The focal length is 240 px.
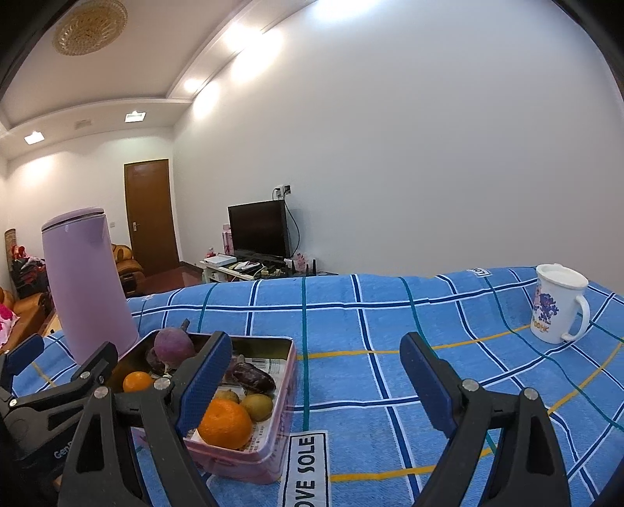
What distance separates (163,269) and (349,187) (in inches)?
149.10

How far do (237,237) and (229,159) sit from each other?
0.90m

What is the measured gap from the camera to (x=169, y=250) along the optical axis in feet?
12.41

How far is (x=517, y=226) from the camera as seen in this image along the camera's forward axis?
858 mm

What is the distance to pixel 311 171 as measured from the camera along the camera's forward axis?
1.62 meters

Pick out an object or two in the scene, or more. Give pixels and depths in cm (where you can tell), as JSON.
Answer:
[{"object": "white mug", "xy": [557, 307]}, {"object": "cloth label", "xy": [306, 468], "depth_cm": 13.8}, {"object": "blue checked cloth", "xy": [390, 312], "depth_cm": 32.9}]

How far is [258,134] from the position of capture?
74.30 inches

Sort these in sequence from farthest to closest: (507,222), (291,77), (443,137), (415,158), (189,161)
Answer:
(189,161) > (291,77) > (415,158) > (443,137) > (507,222)

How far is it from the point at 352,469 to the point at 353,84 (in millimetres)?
1741

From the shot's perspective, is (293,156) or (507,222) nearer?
(507,222)

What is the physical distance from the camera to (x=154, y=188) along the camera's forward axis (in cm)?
340.1

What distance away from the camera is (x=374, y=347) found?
0.29 m

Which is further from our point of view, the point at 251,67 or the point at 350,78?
the point at 251,67

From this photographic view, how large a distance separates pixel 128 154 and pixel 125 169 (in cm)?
27.7

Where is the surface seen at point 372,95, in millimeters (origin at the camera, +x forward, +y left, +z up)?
(1163, -349, 1064)

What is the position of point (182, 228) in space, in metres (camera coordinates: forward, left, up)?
(3.655, 2.293, 0.693)

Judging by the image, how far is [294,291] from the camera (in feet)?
1.19

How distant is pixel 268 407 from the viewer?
0.631ft
